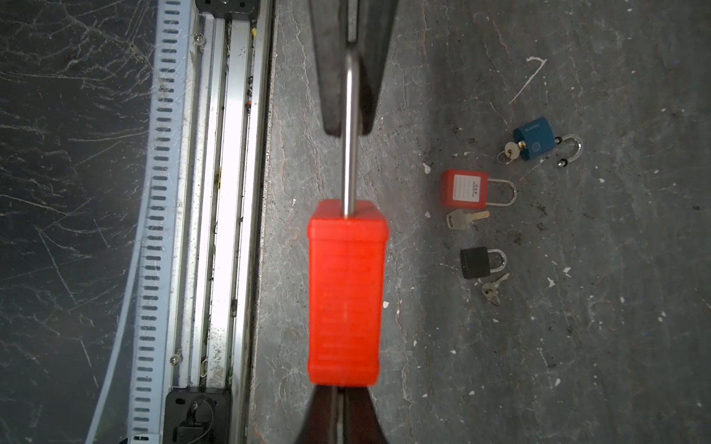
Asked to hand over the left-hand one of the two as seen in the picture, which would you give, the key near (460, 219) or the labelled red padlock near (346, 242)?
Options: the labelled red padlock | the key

the labelled red padlock

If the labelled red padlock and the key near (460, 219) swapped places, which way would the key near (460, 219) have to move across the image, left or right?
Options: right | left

left

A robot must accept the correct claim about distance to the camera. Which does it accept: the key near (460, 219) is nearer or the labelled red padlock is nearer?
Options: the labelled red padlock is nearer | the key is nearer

the labelled red padlock is nearer

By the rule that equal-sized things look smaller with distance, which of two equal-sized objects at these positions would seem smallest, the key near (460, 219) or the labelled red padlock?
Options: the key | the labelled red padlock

the key

